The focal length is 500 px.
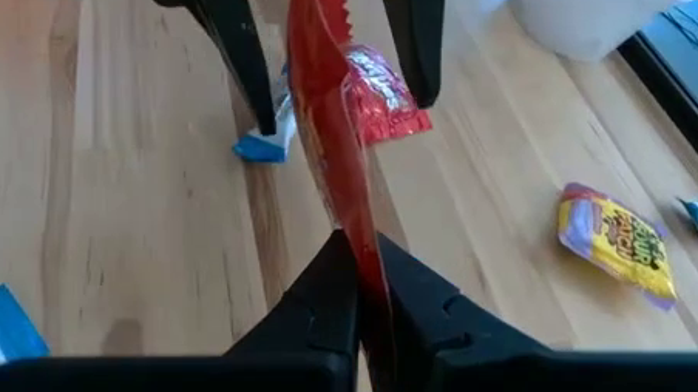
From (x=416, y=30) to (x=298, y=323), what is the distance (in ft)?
0.283

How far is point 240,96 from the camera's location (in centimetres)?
30.6

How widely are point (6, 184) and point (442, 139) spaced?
0.853 feet

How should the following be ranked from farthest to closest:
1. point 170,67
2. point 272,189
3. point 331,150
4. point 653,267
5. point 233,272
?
point 653,267
point 170,67
point 272,189
point 233,272
point 331,150

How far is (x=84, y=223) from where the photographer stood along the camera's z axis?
0.753 feet

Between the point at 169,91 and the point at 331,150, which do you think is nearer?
the point at 331,150

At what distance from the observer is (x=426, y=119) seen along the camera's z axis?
0.353 meters

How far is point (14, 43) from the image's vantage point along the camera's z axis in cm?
26.7

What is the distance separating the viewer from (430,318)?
69mm

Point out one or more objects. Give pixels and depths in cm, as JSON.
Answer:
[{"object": "red candy packet", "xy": [329, 90], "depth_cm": 9.0}]

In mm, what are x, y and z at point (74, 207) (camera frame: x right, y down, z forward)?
(-131, 6, 232)

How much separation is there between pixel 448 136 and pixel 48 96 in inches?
9.92

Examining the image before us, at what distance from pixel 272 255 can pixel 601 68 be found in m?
0.388

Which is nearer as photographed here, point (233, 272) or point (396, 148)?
point (233, 272)

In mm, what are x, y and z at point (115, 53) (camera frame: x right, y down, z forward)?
(-142, -87, 290)

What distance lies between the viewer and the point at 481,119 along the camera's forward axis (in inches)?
14.86

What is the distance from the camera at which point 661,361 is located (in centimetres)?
3.8

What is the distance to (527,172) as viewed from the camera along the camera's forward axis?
36.3 centimetres
